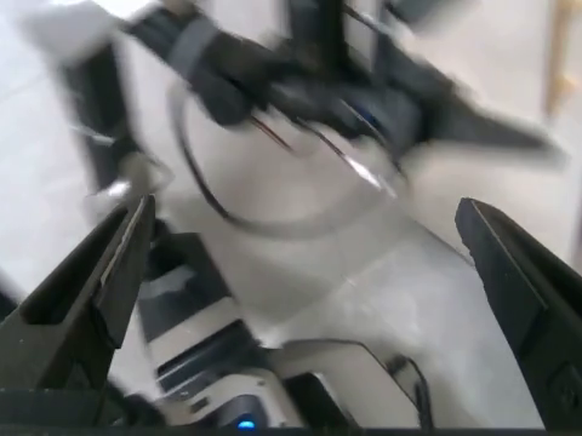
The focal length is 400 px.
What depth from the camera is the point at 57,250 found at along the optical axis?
0.794 meters

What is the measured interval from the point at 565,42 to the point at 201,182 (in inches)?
23.96

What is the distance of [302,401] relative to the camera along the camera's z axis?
2.666 feet

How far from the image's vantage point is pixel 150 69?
64.9cm

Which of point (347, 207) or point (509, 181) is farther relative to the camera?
point (347, 207)

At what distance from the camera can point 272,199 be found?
88.9 cm

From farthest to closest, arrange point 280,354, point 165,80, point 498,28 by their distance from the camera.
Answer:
point 280,354
point 165,80
point 498,28

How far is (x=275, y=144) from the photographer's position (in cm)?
81.1

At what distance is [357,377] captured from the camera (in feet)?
2.931

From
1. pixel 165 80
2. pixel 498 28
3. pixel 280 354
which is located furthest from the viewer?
pixel 280 354

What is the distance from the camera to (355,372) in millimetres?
896

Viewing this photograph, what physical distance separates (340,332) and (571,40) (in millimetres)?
790

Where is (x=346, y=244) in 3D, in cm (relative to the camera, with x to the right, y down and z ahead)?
(14.5, 7.0, 106.6)

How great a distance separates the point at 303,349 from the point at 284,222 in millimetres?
294

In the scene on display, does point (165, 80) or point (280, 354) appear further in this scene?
point (280, 354)

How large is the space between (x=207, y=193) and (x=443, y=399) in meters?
0.643

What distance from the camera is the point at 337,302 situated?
1094mm

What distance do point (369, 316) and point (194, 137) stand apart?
2.059 ft

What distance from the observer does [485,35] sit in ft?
1.721

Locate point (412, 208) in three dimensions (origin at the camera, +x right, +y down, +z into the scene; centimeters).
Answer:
(32.1, -2.4, 106.5)

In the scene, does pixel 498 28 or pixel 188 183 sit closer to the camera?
pixel 498 28

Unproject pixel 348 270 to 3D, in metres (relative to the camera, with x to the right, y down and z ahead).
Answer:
(0.160, 0.149, 1.128)

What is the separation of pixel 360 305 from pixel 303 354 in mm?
238
